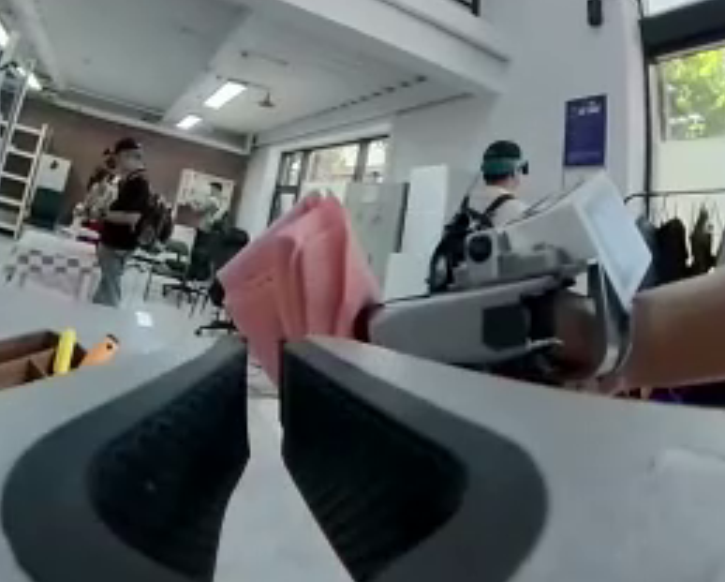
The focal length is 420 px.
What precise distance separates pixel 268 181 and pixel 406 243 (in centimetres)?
253.1

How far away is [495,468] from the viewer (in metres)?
0.070

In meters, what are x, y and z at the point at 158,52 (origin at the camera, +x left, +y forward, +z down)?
(2.081, 3.540, -2.386)

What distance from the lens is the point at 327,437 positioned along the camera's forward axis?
0.104m

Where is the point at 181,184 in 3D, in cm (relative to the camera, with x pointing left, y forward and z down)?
(223.8, 485.8, -124.2)

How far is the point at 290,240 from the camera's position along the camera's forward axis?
168 mm

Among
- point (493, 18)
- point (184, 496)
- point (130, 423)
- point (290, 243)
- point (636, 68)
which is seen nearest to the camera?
point (130, 423)

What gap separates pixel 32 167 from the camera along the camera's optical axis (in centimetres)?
414.9

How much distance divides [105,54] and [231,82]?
5.100 ft

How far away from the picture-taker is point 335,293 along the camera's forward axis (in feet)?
0.586

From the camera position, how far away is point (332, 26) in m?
2.476

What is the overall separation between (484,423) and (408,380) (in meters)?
0.019

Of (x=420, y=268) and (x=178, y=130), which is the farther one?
(x=178, y=130)

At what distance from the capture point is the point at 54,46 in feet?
11.096

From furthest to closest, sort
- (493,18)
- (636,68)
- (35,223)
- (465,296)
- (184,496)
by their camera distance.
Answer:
1. (35,223)
2. (493,18)
3. (636,68)
4. (465,296)
5. (184,496)

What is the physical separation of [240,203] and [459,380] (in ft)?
18.487

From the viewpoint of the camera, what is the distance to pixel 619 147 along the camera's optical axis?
2.551 metres

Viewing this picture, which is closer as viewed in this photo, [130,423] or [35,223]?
[130,423]

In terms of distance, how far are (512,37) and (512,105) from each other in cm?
59.6

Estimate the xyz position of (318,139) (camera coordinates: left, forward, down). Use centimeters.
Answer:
(49.8, 498.6, -183.4)

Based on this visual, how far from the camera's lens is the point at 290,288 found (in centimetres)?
17.3

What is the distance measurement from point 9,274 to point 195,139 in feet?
10.149
